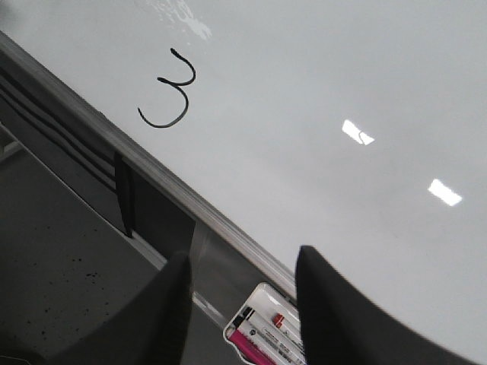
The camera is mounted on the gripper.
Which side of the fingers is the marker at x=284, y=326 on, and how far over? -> 5.0 cm right.
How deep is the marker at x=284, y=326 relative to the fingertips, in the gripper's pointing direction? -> 26.5 cm.
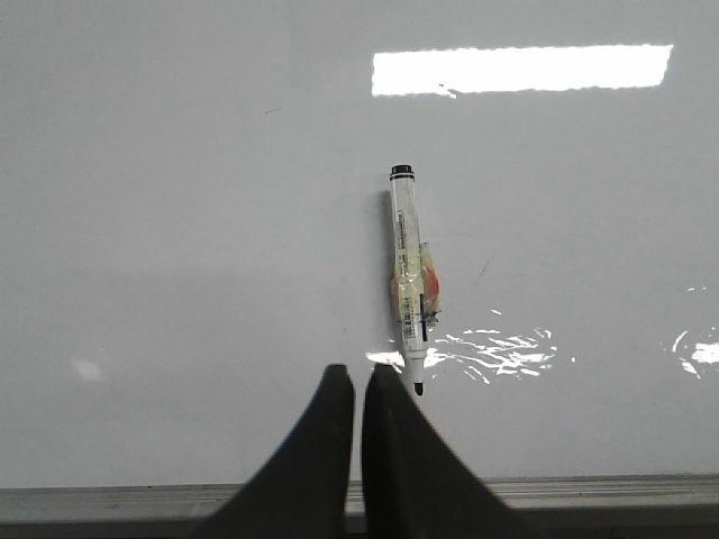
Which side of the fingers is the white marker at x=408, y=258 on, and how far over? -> 3.2 cm right.
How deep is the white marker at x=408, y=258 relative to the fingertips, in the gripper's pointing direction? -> 20.7 cm.
